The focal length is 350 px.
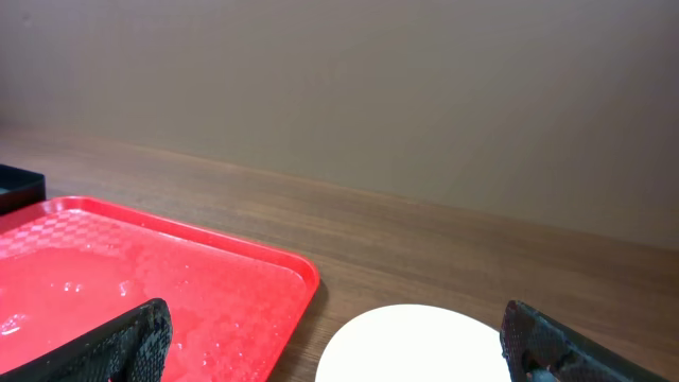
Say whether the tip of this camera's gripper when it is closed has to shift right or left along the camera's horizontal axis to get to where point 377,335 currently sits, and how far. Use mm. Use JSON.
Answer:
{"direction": "right", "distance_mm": 37}

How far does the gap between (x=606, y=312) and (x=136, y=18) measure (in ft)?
2.81

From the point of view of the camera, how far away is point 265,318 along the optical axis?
0.33 meters

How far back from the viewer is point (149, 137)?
73.0cm

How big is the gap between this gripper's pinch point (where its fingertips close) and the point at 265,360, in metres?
0.23

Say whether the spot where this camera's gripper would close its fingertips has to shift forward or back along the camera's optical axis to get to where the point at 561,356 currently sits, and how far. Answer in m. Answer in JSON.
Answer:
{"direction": "back", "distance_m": 0.024}

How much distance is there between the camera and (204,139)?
2.282 feet

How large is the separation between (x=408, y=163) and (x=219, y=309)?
39.7 cm

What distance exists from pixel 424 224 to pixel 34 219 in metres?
0.54

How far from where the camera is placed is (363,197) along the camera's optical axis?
1.997ft

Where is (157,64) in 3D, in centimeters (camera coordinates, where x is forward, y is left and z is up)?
(65.8, 34.4, 24.1)

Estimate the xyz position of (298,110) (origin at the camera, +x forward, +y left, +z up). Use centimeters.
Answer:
(62.0, 6.8, 14.2)

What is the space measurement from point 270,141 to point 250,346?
1.404ft

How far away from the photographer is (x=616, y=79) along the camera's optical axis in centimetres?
48.3

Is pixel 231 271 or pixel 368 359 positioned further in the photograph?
pixel 231 271

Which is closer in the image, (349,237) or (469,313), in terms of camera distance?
(469,313)

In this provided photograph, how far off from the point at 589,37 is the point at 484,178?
24.3cm

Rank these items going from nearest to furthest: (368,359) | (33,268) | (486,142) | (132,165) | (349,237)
(368,359) → (33,268) → (349,237) → (486,142) → (132,165)

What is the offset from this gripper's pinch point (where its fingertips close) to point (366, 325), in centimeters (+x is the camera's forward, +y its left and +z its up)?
(21.7, -2.8, -8.8)

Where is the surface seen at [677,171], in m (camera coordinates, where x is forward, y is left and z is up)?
(0.507, -0.506, 0.027)

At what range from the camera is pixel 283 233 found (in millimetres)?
478

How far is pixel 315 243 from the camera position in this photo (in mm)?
463

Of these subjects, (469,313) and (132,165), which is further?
(132,165)

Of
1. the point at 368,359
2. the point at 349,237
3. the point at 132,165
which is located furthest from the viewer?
the point at 132,165

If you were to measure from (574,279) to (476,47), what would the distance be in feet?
1.15

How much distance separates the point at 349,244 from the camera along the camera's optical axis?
46.9cm

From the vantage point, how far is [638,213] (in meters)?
0.54
